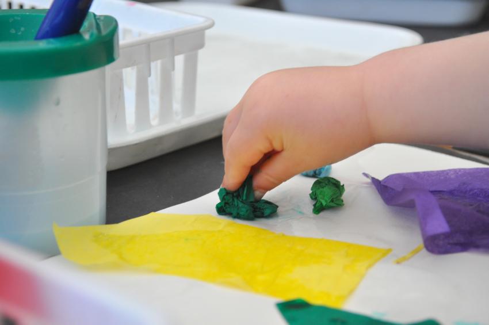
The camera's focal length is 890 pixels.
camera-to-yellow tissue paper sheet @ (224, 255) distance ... 34.3 centimetres.
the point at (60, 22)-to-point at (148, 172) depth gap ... 10.3 centimetres.
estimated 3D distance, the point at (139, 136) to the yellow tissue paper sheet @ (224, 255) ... 9.7 centimetres.
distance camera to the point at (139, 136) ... 41.6 centimetres.
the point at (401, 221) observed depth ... 37.3 centimetres.
